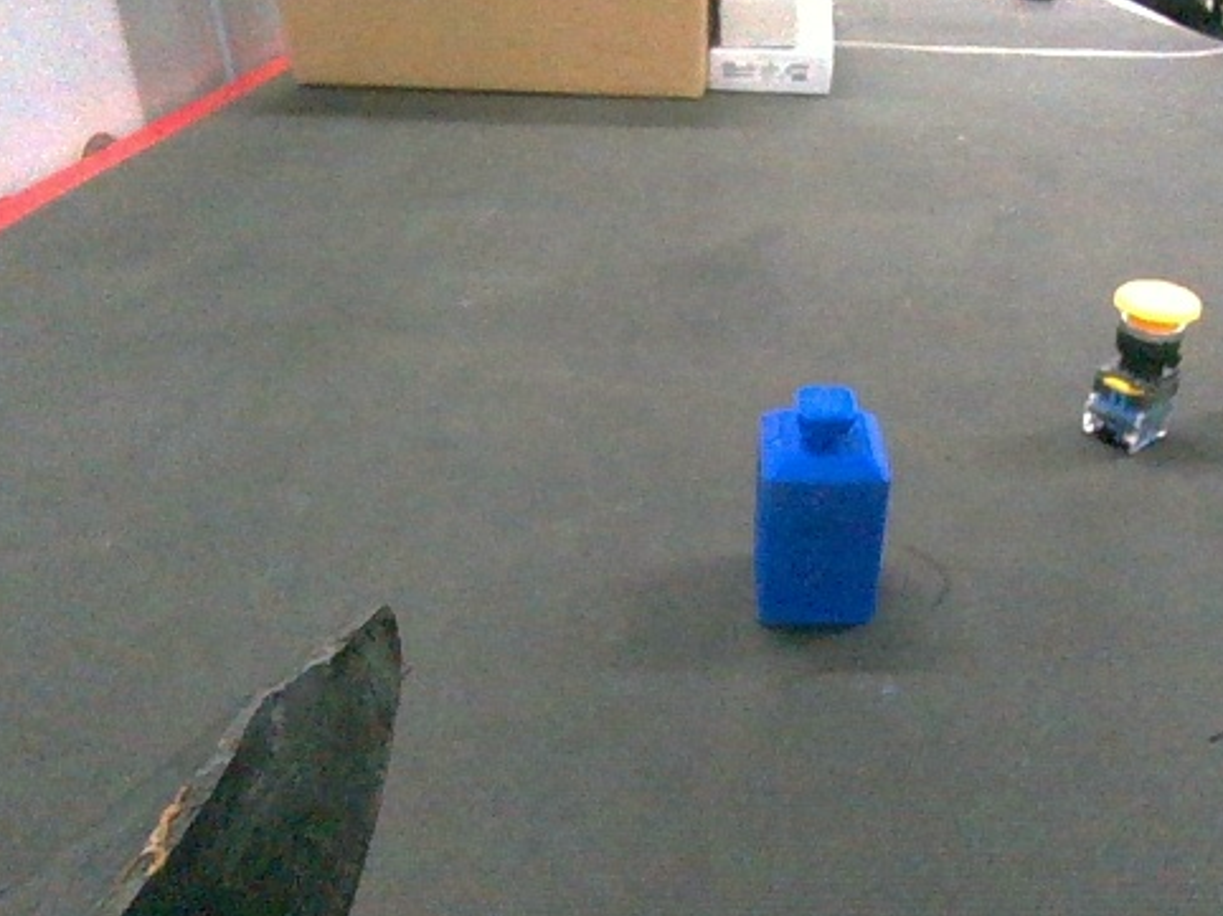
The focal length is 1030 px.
Input: Is a gripper opening of 22 millimeters wide enough to fit around the blue bin at (825, 463)?
Output: No
Input: In the wrist camera's frame, what's the left/right, up/down and forward/back translation from the red strip at (3, 214) to the blue bin at (825, 463)? Answer in millimeters.
Output: Right: 609 millimeters, down: 186 millimeters and back: 430 millimeters
